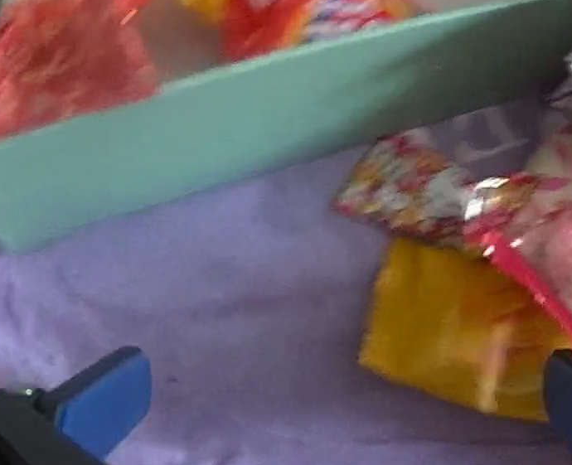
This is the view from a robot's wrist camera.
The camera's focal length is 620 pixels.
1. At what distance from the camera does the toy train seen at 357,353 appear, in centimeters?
not in this picture
2. Locate a teal box and estimate the distance from the camera (centimeters).
214,135, 17.2 cm
